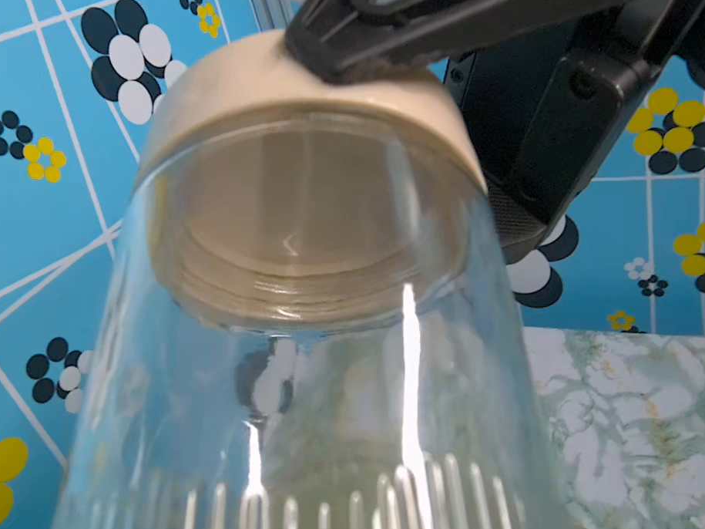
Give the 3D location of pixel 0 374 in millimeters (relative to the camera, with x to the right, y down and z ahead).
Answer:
(-292, 84, 400)

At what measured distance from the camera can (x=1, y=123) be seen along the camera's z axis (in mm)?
400

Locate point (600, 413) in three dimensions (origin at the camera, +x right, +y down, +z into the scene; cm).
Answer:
(27.6, 15.7, 61.7)

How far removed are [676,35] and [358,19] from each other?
0.290 ft

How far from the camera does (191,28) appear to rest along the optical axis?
23.21 inches

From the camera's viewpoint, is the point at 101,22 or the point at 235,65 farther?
the point at 101,22

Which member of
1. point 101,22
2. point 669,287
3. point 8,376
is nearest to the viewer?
point 8,376

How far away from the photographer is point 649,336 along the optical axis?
692 millimetres

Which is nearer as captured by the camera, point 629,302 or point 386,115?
point 386,115

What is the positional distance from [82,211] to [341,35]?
1.479ft

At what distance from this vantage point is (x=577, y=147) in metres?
0.151

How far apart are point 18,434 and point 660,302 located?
0.755 meters

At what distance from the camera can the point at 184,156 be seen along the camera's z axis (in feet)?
0.304

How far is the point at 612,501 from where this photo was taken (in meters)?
0.534

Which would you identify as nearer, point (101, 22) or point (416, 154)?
point (416, 154)

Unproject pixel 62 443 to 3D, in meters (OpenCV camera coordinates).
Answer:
(-0.266, 0.152, 0.449)

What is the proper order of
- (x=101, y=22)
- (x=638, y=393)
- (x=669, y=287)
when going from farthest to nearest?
(x=669, y=287)
(x=638, y=393)
(x=101, y=22)

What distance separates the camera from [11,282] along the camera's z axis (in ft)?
1.338

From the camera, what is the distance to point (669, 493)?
0.527 metres

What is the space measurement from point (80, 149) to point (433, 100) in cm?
46.1

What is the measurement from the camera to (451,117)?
0.102 metres

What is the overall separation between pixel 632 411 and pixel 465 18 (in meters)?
0.623
